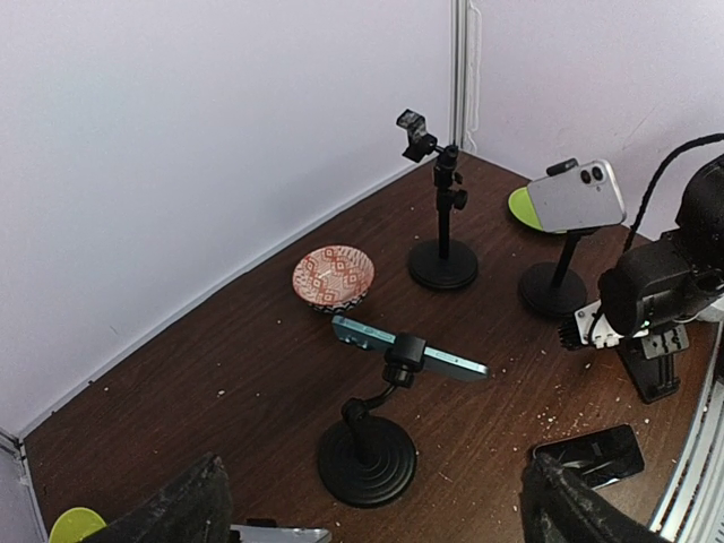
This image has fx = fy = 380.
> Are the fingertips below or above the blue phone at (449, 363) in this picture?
The fingertips appear below the blue phone at (449, 363) in the picture.
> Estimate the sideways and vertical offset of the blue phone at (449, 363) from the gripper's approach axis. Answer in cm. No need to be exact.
You'd move 6 centimetres to the right and 10 centimetres down.
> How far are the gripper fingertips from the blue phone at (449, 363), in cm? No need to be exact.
23 centimetres, roughly.
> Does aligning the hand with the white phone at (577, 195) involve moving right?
Yes
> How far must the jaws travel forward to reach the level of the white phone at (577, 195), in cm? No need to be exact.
Something like 32 centimetres.
